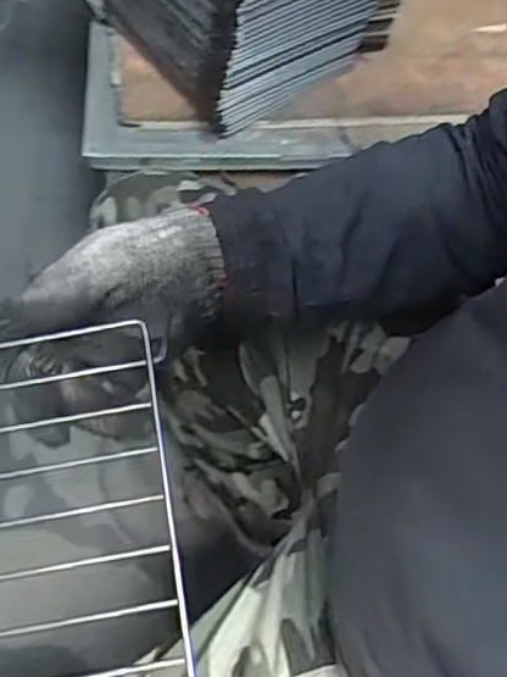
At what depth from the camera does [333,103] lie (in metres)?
0.76

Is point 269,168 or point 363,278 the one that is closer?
point 363,278

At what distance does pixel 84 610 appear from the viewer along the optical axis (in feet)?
3.06

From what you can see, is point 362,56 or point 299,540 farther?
point 362,56

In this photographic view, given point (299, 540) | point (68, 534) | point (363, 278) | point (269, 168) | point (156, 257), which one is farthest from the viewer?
point (68, 534)

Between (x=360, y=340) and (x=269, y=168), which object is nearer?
(x=360, y=340)

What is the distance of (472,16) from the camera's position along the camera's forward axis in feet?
2.96

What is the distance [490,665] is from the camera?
309mm

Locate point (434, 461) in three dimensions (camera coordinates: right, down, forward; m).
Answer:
(0.085, 0.057, 0.364)

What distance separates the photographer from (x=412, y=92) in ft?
2.61

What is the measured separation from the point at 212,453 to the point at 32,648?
34.2 centimetres

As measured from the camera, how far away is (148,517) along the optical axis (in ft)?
3.19

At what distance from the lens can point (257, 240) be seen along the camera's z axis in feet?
1.50

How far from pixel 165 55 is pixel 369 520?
51.6 cm

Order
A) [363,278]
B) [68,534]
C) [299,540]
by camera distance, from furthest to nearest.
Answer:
1. [68,534]
2. [299,540]
3. [363,278]

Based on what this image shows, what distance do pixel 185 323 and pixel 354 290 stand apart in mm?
116

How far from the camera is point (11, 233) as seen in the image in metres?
1.37

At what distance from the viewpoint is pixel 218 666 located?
20.15 inches

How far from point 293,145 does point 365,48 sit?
13.5 centimetres

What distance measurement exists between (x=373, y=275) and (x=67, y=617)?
661 millimetres

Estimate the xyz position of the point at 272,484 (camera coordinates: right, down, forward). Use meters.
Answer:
(0.018, 0.151, 0.800)

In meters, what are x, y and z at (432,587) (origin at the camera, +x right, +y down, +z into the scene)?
(0.077, 0.107, 0.344)

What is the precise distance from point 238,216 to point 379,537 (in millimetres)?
203
